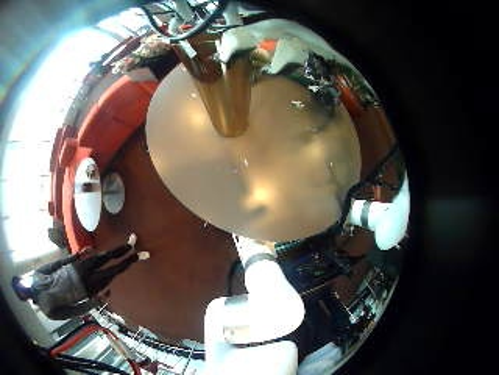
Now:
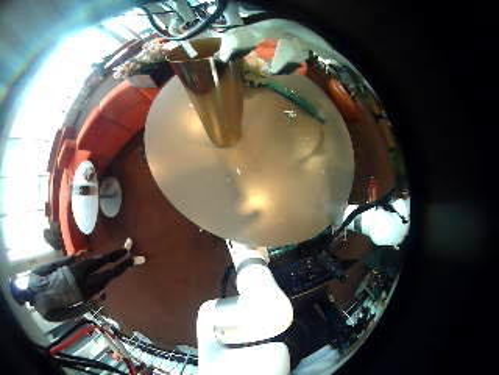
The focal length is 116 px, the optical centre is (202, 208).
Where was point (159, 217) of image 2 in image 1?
[163, 213]
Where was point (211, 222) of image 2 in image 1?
[217, 216]
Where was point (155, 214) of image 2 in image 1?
[158, 210]
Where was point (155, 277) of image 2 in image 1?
[159, 272]
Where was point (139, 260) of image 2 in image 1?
[143, 255]
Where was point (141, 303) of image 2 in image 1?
[145, 299]
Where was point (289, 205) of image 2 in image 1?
[297, 198]
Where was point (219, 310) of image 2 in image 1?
[228, 308]
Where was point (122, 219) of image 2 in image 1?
[125, 215]
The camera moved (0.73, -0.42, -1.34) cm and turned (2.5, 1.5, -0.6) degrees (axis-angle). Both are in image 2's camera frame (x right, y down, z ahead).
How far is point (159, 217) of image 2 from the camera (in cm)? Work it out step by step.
Match in image 1: (163, 213)
Lens distortion: small
With the camera's turn undone = (163, 213) rotated by (-2.5, -1.5, 0.6) degrees = (159, 218)
Parallax in y = 218 − 217 = 1 px, too small to triangulate
Estimated depth ≈ 126.2 cm
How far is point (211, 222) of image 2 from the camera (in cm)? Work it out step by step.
Match in image 1: (217, 216)
Lens distortion: small
With the camera's turn undone = (217, 216) rotated by (-2.5, -1.5, 0.6) degrees = (214, 221)
Parallax in x = 214 − 211 = 3 px, too small to triangulate
Estimated depth ≈ 35.4 cm
